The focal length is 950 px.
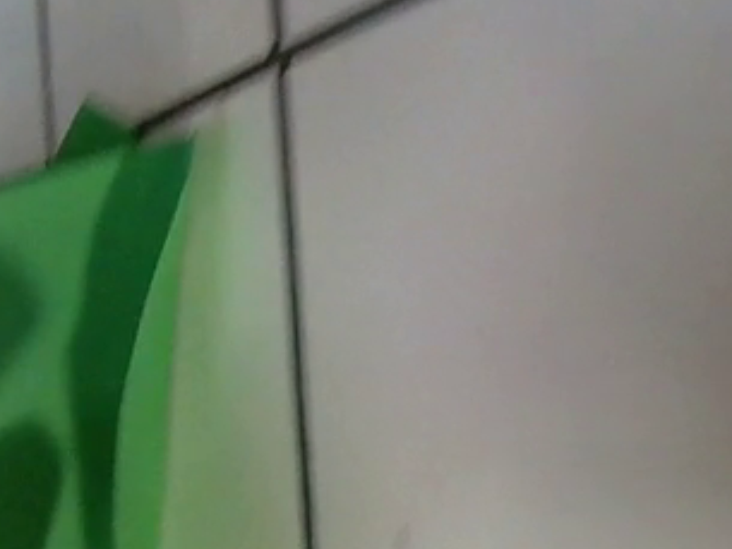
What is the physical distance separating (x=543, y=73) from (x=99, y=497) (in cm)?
13.0

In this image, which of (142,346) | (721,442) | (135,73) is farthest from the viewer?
(135,73)

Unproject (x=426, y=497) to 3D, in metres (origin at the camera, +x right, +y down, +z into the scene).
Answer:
(0.010, 0.035, 0.147)

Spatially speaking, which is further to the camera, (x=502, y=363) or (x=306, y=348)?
(x=306, y=348)

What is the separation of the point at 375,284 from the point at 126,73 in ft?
0.33

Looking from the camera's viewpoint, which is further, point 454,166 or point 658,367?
point 454,166

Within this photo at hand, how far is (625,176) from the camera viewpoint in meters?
0.12

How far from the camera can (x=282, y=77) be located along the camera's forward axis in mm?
181

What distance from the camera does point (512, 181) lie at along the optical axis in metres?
0.14

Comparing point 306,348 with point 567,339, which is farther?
point 306,348

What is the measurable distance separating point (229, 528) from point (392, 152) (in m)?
0.08

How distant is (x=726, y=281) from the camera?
110mm

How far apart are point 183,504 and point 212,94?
8.5cm

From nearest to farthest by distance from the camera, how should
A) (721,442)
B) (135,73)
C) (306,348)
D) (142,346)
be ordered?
(721,442) → (306,348) → (142,346) → (135,73)

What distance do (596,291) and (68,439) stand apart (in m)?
0.13

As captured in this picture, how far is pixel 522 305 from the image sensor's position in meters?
0.13

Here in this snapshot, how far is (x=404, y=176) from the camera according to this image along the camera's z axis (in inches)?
6.06

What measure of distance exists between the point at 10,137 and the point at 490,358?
18.7 cm

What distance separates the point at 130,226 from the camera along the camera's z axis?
203 millimetres

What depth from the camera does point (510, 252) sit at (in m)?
0.14

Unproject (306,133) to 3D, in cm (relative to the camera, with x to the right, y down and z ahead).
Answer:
(-1.0, -2.5, 17.4)

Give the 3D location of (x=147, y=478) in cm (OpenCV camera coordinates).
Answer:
(-4.6, 4.4, 20.7)

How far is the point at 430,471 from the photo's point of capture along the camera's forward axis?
5.77 inches
